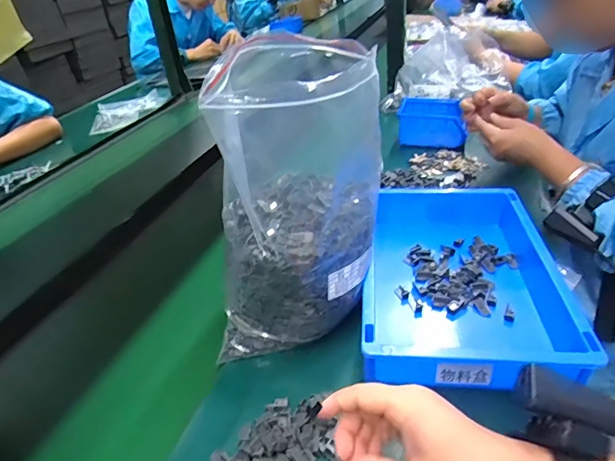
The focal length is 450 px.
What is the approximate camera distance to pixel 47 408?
58.8 centimetres

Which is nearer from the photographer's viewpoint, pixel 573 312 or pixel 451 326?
pixel 573 312

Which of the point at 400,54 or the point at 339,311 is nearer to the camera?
the point at 339,311

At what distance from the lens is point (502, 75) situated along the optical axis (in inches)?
42.33

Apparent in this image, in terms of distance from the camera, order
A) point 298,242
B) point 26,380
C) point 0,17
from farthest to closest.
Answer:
point 0,17, point 26,380, point 298,242

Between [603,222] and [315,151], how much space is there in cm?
40.1

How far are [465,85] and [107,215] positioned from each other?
82.7 centimetres

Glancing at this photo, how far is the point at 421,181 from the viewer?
796 mm

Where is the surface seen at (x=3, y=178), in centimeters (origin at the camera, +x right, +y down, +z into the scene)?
(-69.6, -12.0, 102.1)

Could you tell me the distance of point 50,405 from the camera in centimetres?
59.0

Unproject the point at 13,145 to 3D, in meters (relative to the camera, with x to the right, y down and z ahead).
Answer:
(-0.749, -0.215, 1.136)

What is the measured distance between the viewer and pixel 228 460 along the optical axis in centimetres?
39.0

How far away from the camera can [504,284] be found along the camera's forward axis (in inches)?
21.45

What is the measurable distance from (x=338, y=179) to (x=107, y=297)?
38.2 centimetres

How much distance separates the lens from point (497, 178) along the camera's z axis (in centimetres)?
81.5

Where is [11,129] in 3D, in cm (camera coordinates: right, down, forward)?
(-77.1, -26.5, 116.5)

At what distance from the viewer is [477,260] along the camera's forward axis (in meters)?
0.58

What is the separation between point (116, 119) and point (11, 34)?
42.1 centimetres

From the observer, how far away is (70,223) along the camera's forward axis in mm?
804

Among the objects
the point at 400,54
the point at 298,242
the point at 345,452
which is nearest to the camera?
the point at 345,452

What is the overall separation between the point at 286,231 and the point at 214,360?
0.586 feet

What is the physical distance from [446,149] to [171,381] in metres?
0.70

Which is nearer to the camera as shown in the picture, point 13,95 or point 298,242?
point 298,242
